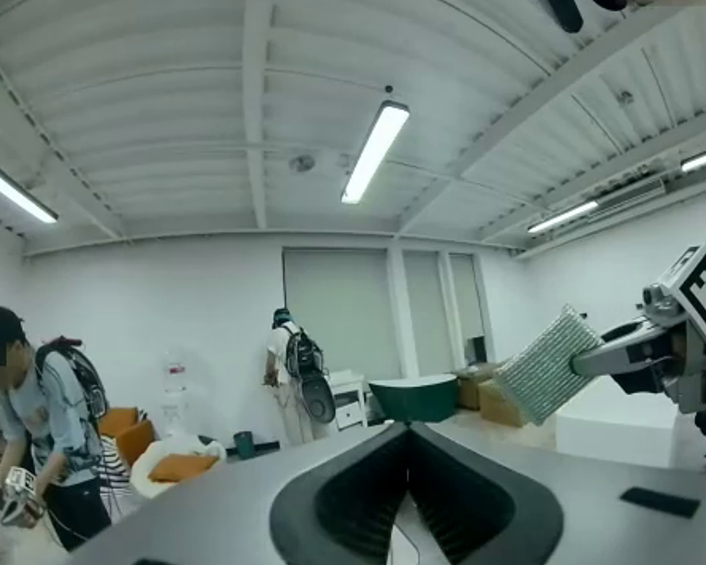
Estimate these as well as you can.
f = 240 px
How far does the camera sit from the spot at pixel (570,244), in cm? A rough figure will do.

353 cm

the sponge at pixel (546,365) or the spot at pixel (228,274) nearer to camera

The sponge at pixel (546,365)

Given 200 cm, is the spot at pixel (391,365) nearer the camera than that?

No

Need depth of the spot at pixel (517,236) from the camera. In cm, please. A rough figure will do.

410 cm

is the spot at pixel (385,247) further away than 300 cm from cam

Yes

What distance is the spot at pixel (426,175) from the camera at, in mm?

2511 mm

